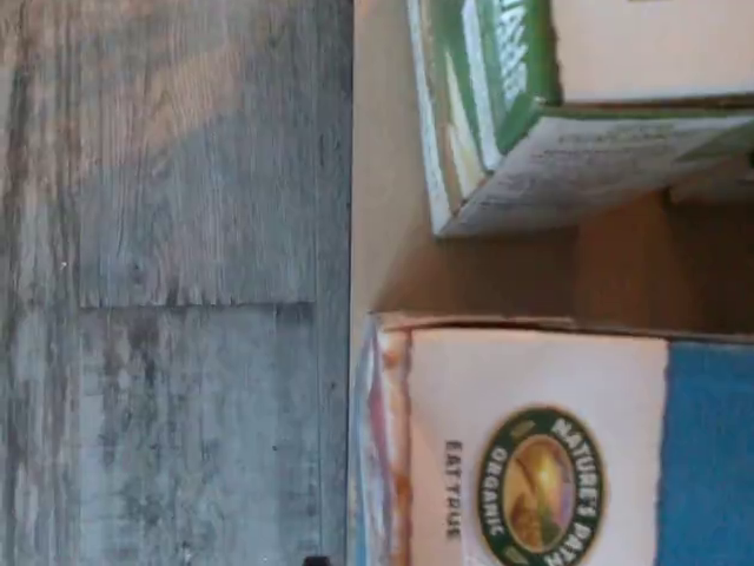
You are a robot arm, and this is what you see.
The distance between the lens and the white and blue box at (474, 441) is 12 cm.
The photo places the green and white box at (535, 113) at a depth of 12 cm.
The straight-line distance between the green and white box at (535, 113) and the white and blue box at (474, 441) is 6 cm.
